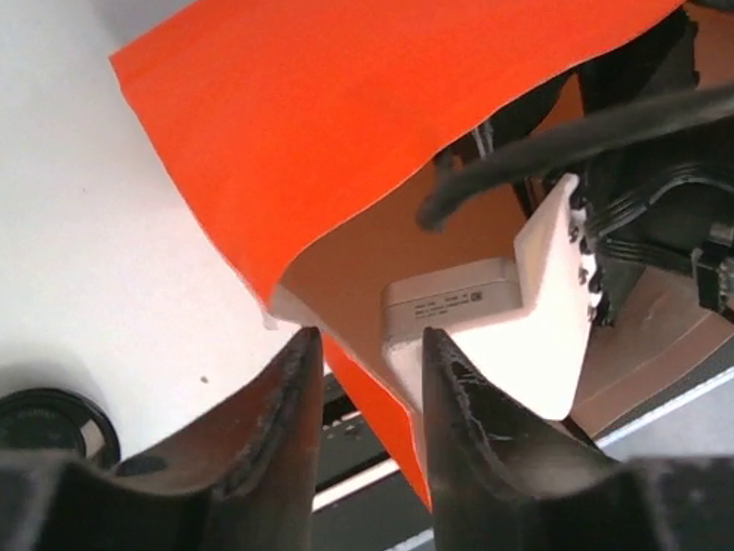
> The black lid sits on which side of the fingers, left or right?
Confirmed: left.
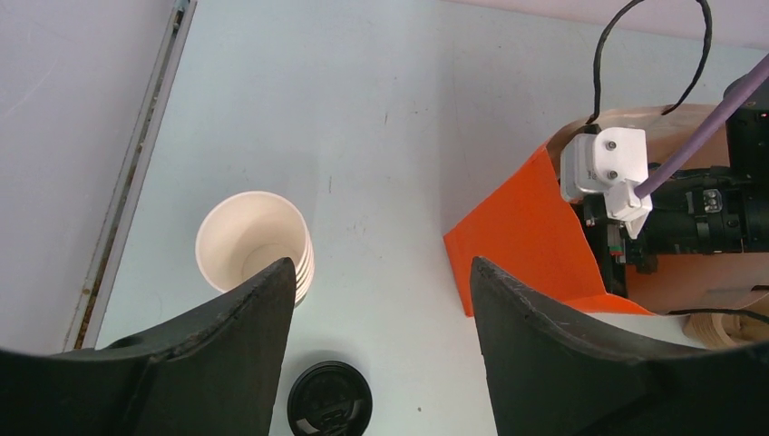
> The black lid at 329,397 sits on which side of the fingers, left or right?
Confirmed: left.
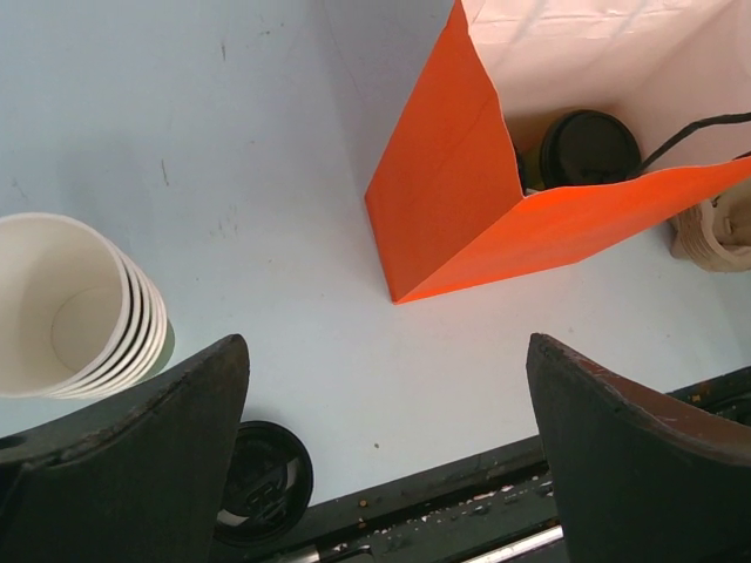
> The black lid at 588,155 sits on which side of the fingers, left or right?
Confirmed: right.
